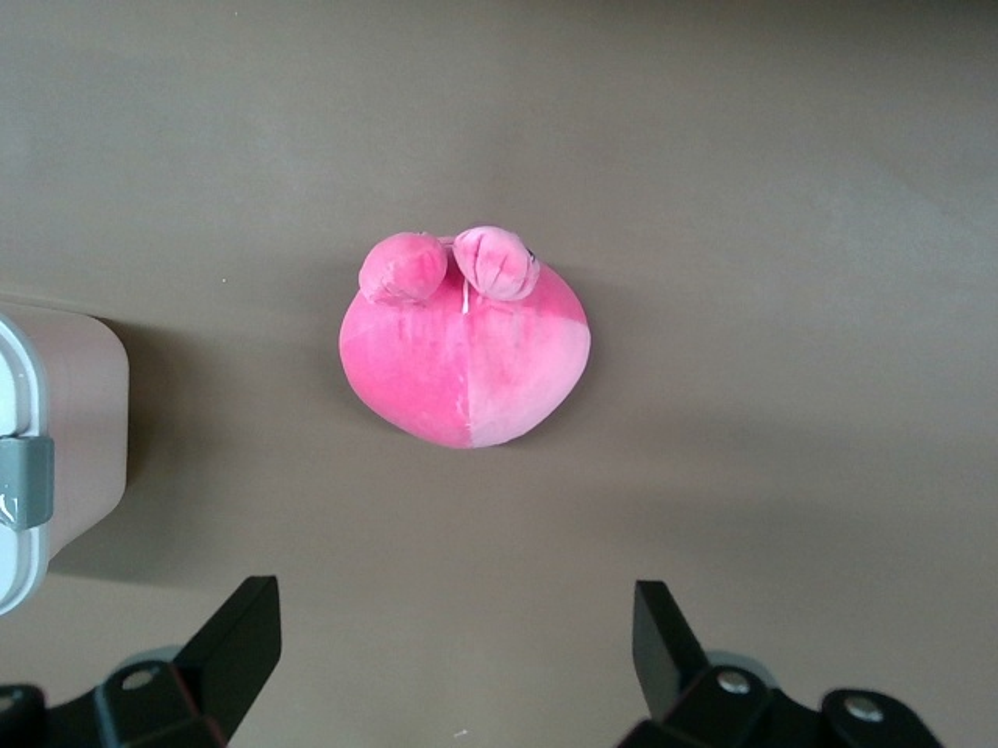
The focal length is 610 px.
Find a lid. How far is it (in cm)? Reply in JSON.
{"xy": [25, 444], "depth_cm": 39.7}
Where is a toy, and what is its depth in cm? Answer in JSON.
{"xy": [465, 335], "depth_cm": 39.9}
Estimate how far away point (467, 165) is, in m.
0.508
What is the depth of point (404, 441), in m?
0.553
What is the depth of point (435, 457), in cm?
55.4
